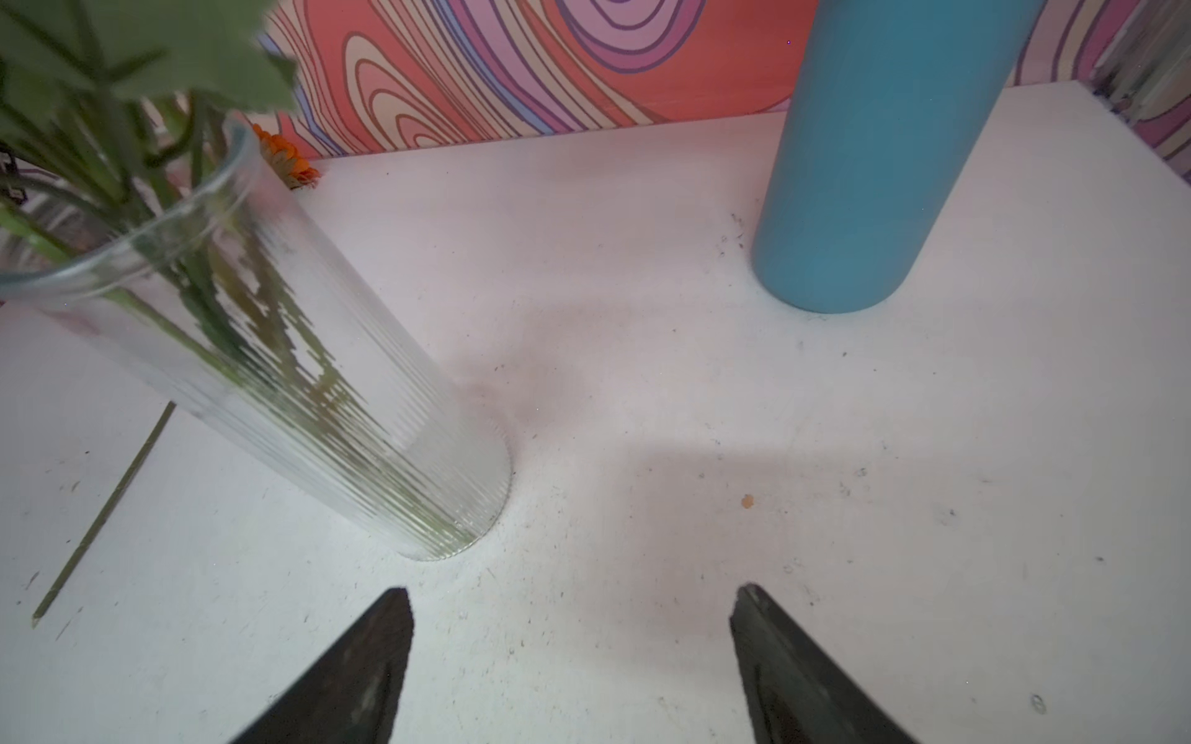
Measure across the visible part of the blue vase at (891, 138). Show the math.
Actual size ~ 8.9 cm
Edge pixels: (794, 90), (960, 173)
Size in pixels = sqrt((960 - 794)**2 + (173 - 90)**2) = 186 px
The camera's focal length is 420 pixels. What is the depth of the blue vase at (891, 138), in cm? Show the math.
Distance from the camera = focal length * actual size / size in pixels = 420 * 8.9 / 186 = 20.1 cm
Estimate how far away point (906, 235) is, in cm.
23.0
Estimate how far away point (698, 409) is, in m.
0.264
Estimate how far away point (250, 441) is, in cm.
15.4
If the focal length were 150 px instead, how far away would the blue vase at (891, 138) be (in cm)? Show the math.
Distance from the camera = focal length * actual size / size in pixels = 150 * 8.9 / 186 = 7.2 cm
